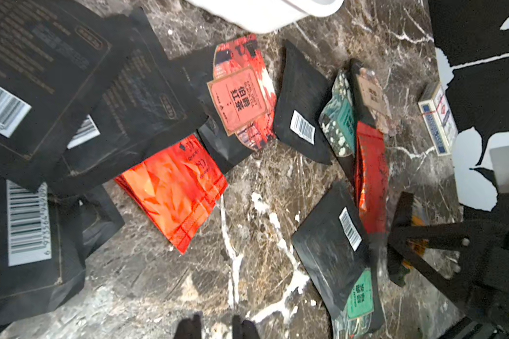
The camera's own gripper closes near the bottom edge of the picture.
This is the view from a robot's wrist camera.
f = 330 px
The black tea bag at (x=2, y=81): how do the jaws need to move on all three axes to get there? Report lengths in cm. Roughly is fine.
left: 10 centimetres, up: 5 centimetres, forward: 8 centimetres
